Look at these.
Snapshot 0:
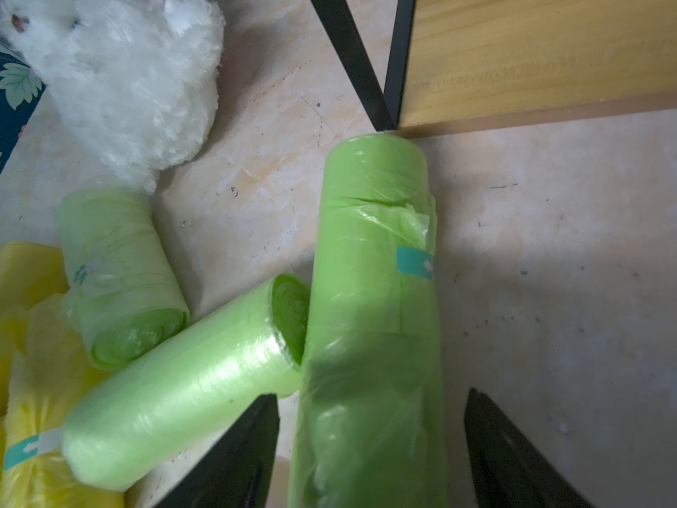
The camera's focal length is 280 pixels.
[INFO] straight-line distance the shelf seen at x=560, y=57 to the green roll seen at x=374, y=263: 13.5 cm
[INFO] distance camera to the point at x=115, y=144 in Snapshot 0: 21.2 cm
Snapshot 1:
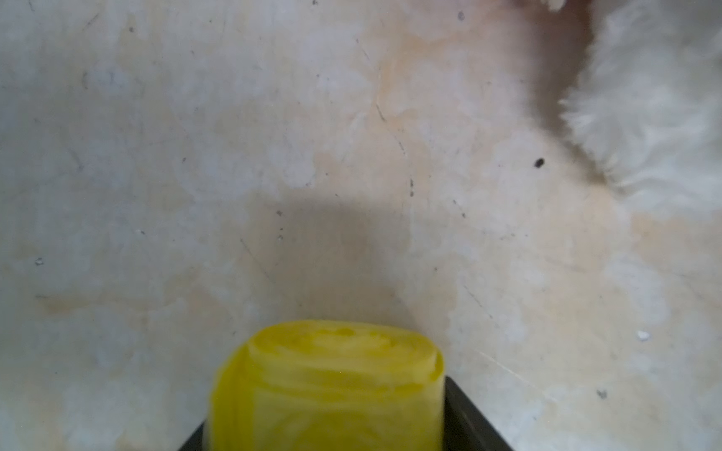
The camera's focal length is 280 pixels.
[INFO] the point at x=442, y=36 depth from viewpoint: 11.2 cm
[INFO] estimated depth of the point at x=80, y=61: 11.3 cm
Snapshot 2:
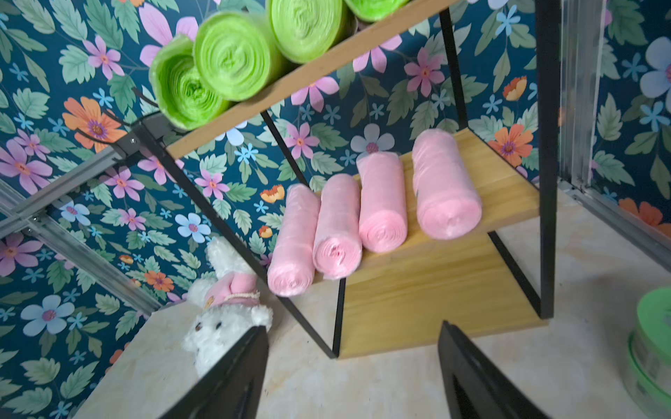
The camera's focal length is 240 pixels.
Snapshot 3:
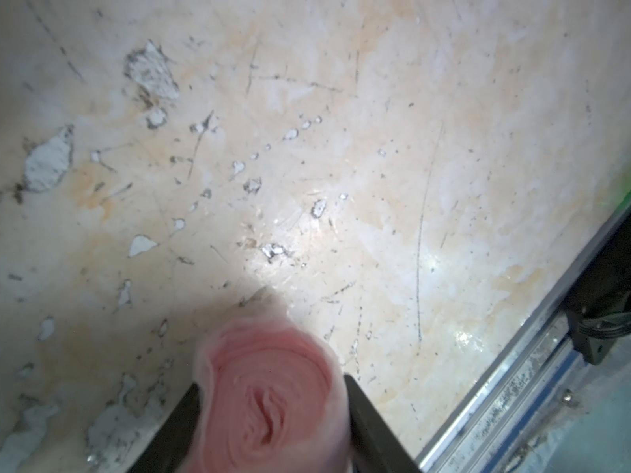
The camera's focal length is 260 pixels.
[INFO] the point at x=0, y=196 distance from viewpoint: 5.8 cm
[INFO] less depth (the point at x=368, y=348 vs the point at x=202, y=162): the point at x=202, y=162
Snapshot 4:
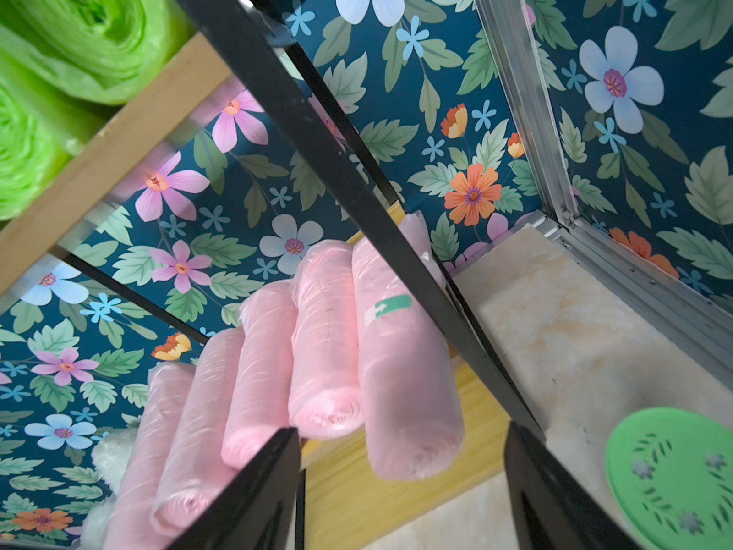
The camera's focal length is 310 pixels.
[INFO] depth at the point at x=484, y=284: 42.3 cm
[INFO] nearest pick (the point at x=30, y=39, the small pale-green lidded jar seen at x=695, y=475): the point at x=30, y=39
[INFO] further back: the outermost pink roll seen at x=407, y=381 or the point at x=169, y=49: the outermost pink roll seen at x=407, y=381
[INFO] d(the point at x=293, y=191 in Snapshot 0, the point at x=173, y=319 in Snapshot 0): 11.1 cm
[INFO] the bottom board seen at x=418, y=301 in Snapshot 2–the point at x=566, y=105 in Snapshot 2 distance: 40.7 cm
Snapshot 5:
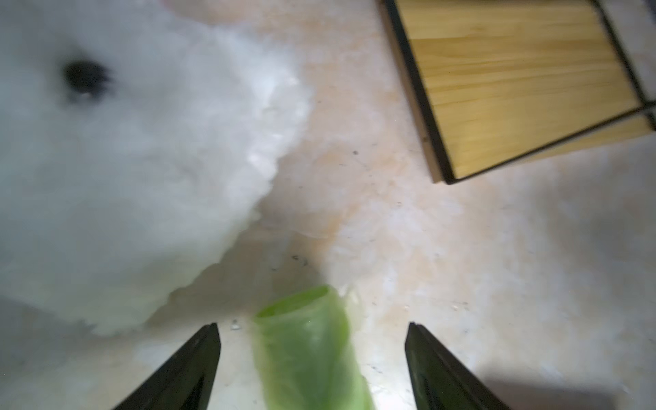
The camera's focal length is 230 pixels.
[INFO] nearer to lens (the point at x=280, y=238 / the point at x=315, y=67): the point at x=280, y=238
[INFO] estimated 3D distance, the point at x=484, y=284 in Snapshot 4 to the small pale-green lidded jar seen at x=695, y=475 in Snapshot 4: 29.2 cm
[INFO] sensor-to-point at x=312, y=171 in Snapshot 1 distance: 10.7 cm
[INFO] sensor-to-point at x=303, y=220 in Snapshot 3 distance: 10.5 cm
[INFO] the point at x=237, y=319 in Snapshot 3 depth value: 9.5 cm
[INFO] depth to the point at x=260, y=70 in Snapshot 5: 10.0 cm
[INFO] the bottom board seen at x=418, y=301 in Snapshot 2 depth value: 36.9 cm
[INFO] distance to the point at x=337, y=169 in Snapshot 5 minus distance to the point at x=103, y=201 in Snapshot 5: 11.0 cm
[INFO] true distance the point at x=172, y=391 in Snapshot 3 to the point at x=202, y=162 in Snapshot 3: 7.7 cm
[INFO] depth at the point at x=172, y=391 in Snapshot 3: 8.9 cm
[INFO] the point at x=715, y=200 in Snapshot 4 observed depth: 22.3 cm
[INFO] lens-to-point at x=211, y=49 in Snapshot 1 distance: 11.3 cm
